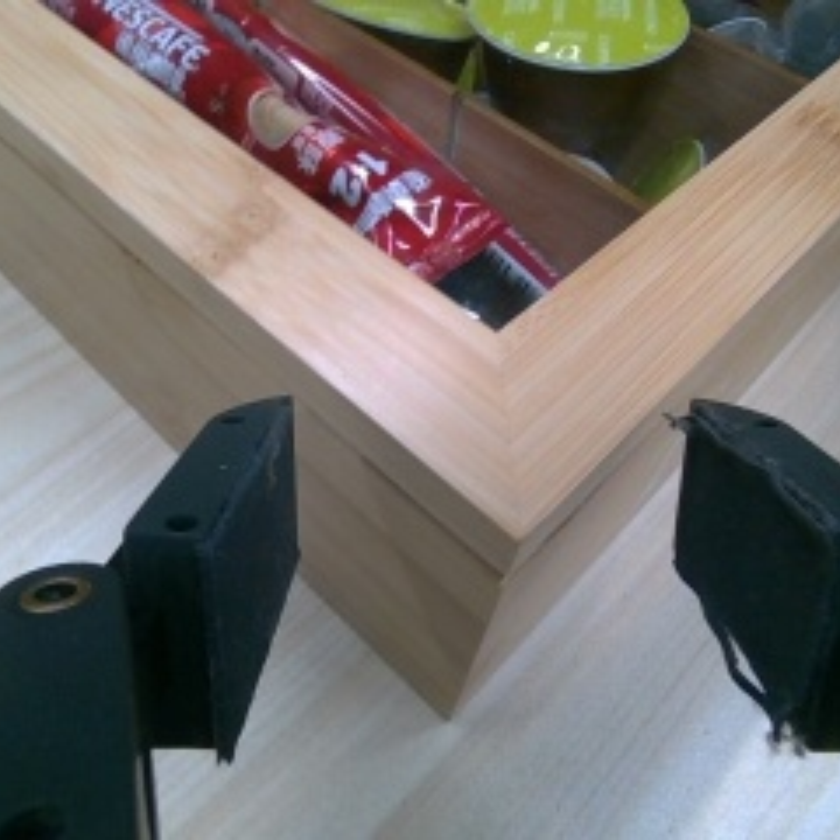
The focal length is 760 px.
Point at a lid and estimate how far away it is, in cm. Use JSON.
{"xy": [593, 36], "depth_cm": 17.4}
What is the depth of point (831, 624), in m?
0.072
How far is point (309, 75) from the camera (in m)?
0.169
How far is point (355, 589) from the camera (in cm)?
15.5
